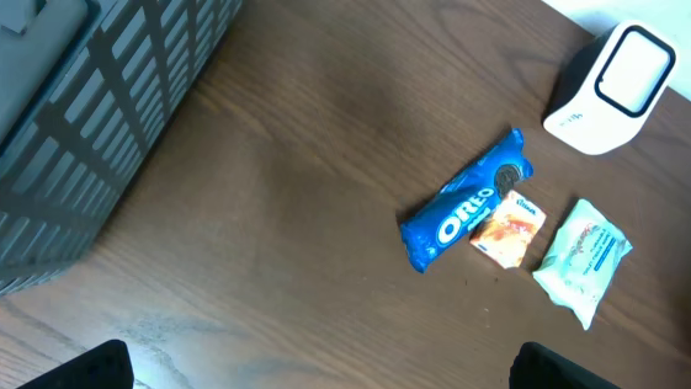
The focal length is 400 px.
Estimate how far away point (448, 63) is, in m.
0.47
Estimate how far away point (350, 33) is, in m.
0.45
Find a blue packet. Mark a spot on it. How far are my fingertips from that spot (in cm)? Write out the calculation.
Where the fingertips would meet: pixel (315, 363), depth ≈ 9.5 cm
Blue packet: pixel (468, 198), depth ≈ 41.2 cm
Ahead = object depth - fingertip depth = 41.2 - 9.5 = 31.7 cm
Right of the fingertips ≈ 15.5 cm
Down from the fingertips ≈ -5.8 cm
Total distance = sqrt(ahead^2 + right^2 + down^2) = sqrt(31.7^2 + 15.5^2 + (-5.8)^2) = 35.8 cm
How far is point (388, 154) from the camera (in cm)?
43.6
